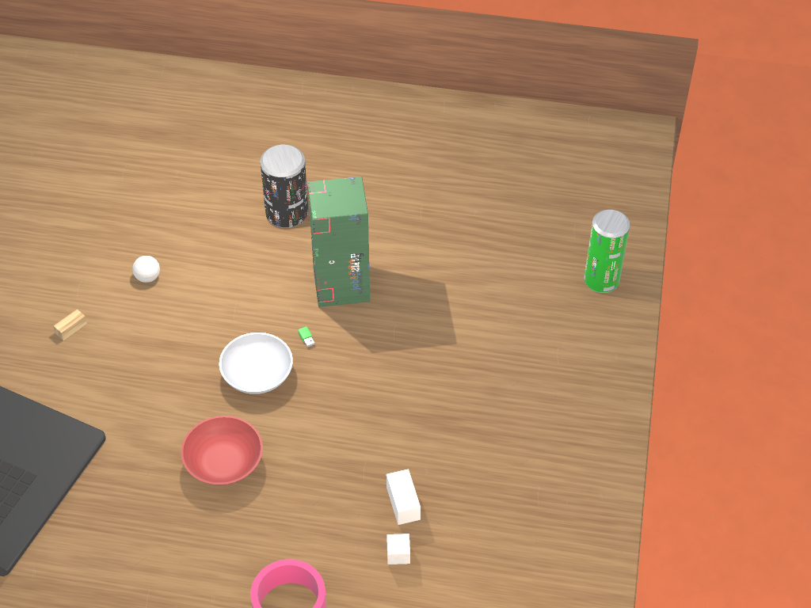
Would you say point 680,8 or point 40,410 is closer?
point 40,410

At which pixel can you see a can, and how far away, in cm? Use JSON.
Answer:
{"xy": [284, 185], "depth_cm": 226.2}

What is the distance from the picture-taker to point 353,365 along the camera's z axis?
2.184m

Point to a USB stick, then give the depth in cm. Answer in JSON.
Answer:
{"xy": [306, 336], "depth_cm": 220.3}

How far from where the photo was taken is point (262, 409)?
2.136m

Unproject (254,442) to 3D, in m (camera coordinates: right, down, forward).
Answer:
(-0.205, 0.188, 2.082)

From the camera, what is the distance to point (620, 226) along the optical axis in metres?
2.170

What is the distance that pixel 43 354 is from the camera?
2193 millimetres

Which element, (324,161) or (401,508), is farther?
(324,161)

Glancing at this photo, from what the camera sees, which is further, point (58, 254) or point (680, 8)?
point (680, 8)

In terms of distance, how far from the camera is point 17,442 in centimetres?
208.7

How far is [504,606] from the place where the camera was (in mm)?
1951

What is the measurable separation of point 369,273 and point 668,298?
103.1 centimetres

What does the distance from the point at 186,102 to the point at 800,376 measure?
4.218 ft

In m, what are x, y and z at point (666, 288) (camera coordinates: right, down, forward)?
(0.523, -0.031, 3.072)

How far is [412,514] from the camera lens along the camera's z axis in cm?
201.1

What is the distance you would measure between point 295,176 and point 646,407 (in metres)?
0.611

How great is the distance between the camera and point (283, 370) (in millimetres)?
2165

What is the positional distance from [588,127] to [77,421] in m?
0.945
